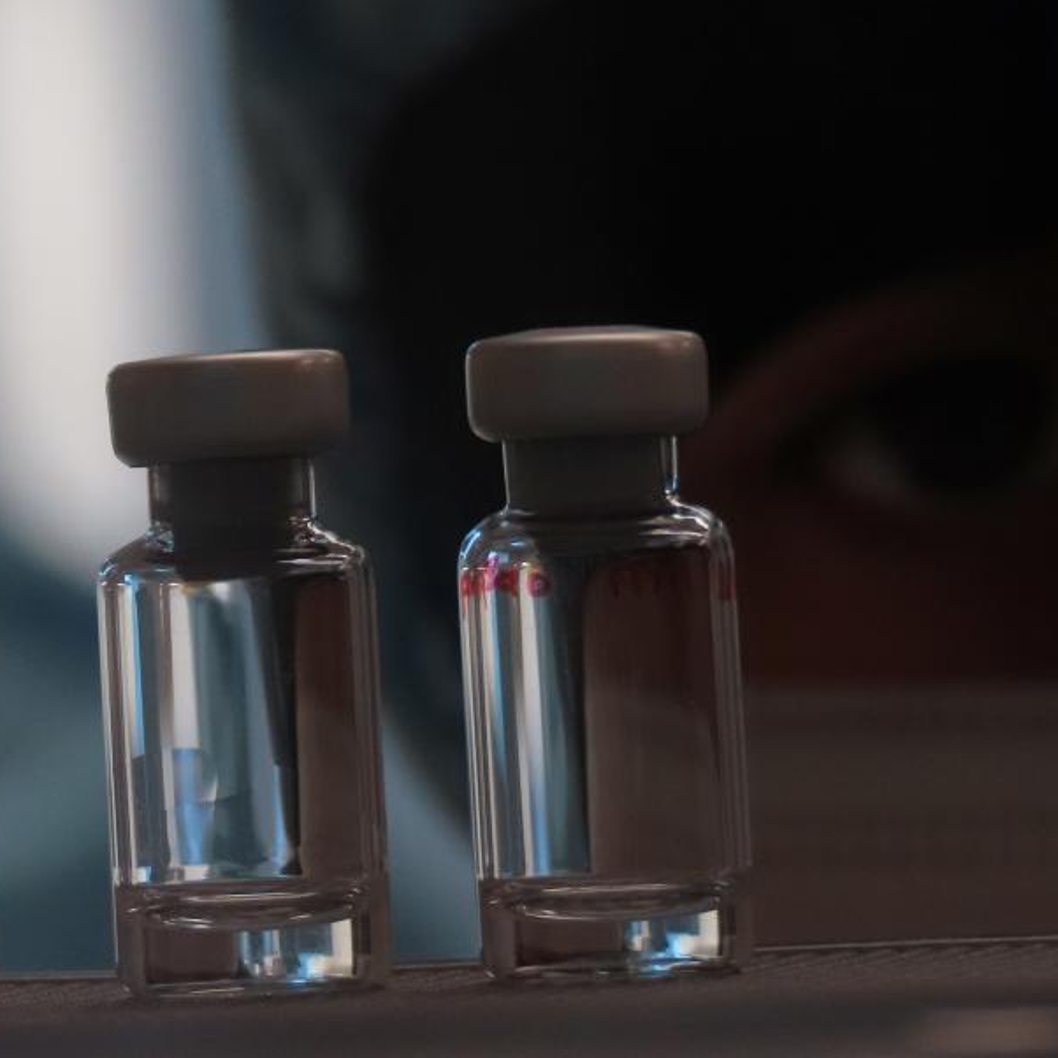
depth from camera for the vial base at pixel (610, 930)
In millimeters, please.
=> The depth is 217 millimeters.
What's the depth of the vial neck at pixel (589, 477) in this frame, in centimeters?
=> The depth is 22.3 centimeters.
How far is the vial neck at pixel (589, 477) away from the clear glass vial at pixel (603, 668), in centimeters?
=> It comes to 1.3 centimeters.
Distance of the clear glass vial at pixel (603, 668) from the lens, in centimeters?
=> About 22.9 centimeters from the camera.
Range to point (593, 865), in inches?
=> Its depth is about 8.8 inches.
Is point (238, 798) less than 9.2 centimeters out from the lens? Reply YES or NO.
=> NO
